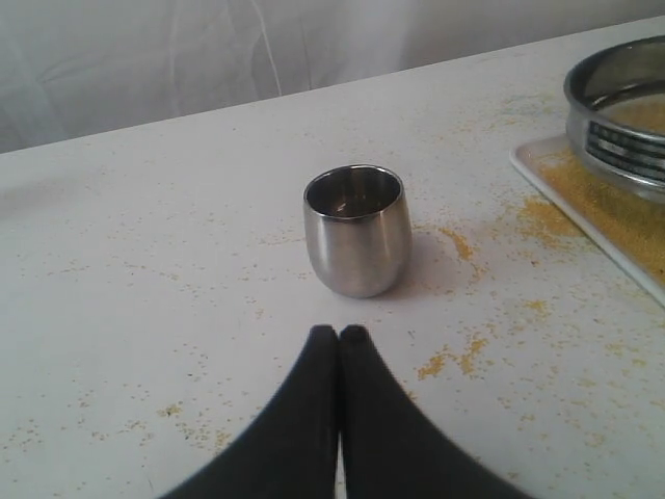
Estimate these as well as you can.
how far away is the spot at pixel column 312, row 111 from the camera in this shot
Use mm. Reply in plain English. From where the picture was taken, the spot at pixel column 312, row 111 is about 629 mm away.
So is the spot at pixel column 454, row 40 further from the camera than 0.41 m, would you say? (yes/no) yes
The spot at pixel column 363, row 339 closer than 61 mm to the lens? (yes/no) no
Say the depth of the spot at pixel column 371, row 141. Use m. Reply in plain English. Along the camera's viewing axis, the spot at pixel column 371, row 141 is 0.548 m out.
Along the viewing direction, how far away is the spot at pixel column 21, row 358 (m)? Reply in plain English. In camera coordinates, the spot at pixel column 21, row 358 has a depth of 0.349 m.
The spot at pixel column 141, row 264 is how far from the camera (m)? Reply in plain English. Seen from the camera, the spot at pixel column 141, row 264 lies at a depth of 0.421 m.
